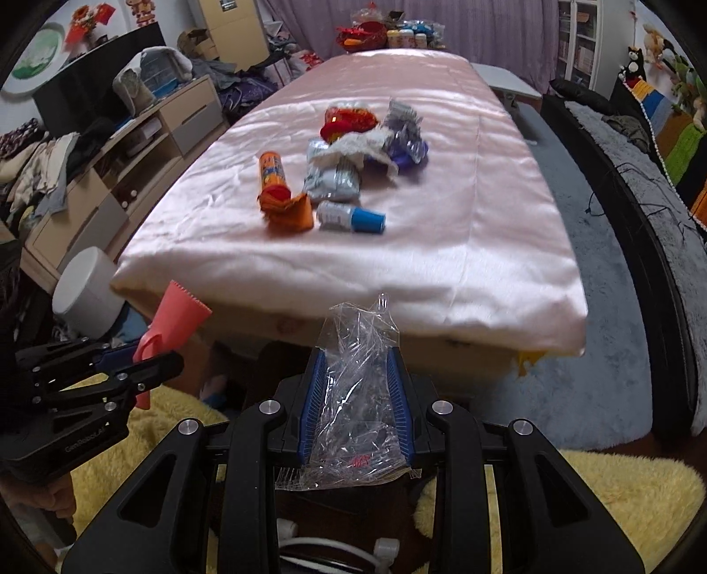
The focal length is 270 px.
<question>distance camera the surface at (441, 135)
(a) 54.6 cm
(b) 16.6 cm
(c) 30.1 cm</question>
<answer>c</answer>
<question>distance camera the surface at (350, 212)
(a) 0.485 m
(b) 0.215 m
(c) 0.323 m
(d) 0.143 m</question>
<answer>b</answer>
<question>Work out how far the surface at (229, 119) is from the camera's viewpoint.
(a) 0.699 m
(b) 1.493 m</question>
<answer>b</answer>
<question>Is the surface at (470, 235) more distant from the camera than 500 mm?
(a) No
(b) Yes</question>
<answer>a</answer>
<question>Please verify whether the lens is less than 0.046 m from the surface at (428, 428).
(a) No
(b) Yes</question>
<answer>a</answer>
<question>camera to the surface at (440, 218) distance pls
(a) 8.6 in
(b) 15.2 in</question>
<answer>a</answer>
